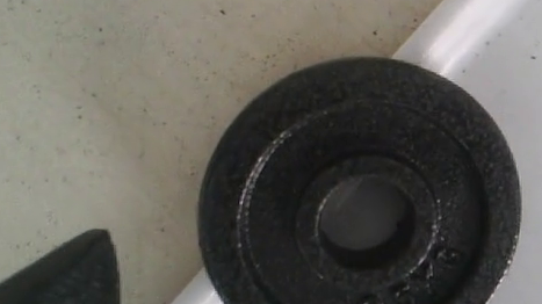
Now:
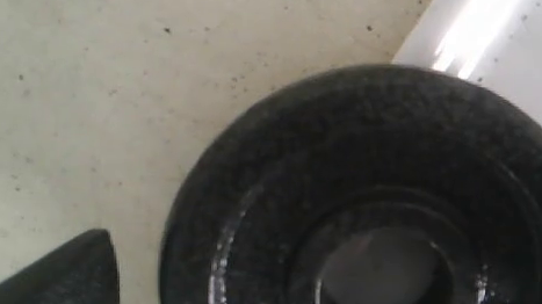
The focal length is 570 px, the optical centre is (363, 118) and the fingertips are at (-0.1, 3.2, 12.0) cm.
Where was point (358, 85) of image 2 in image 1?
[371, 68]
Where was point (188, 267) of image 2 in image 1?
[228, 181]
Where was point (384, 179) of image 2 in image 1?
[378, 140]
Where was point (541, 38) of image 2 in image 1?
[498, 60]
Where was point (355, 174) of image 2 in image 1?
[358, 133]
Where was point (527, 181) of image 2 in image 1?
[477, 155]
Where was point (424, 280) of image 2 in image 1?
[392, 226]
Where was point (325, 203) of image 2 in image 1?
[333, 151]
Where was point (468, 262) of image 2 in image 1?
[428, 210]
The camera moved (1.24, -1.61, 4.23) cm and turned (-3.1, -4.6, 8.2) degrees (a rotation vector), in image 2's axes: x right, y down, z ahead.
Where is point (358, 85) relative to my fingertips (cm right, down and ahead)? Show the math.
In image 1: (371, 68)
Lens distortion: small
Corrected for the turn = (371, 68) rotated by (3.1, 4.6, -8.2) degrees = (407, 33)
Parallax in y = 33 - 85 = -52 px
Pixels from centre = 33 - 118 = -85 px
Depth = (focal length * move down - pixels from centre * move ahead) / parallax = (570 * (-1.61) - (-85) * 4.23) / (-52) = (-917.7 - (-359.55)) / (-52) = -558.15 / (-52) = 10.7 cm
Right of the camera = (x - centre x) * depth / focal length = (358 - 363) * 10.7 / 570 = -0.1 cm
Down from the camera = (y - centre y) * depth / focal length = (85 - 118) * 10.7 / 570 = -0.6 cm
Offset = (right, down, depth) - fingertips = (-0.1, -0.6, 10.7) - (-0.1, 3.2, 12.0) = (0.0, -3.8, -1.3) cm
Between the fingers? no
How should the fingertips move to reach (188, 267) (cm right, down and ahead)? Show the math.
In image 1: (228, 181)
Lens distortion: small
Corrected for the turn = (228, 181) rotated by (3.1, 4.6, -8.2) degrees = (284, 164)
Parallax in y = 164 - 267 = -103 px
Pixels from centre = 164 - 118 = 46 px
Depth = (focal length * move down - pixels from centre * move ahead) / parallax = (570 * (-1.61) - 46 * 4.23) / (-103) = (-917.7 - 194.58) / (-103) = -1112.28 / (-103) = 10.8 cm
Right of the camera = (x - centre x) * depth / focal length = (188 - 363) * 10.8 / 570 = -3.3 cm
Down from the camera = (y - centre y) * depth / focal length = (267 - 118) * 10.8 / 570 = 2.8 cm
Offset = (right, down, depth) - fingertips = (-3.3, 2.8, 10.8) - (-0.1, 3.2, 12.0) = (-3.2, -0.4, -1.2) cm
Between the fingers? maybe
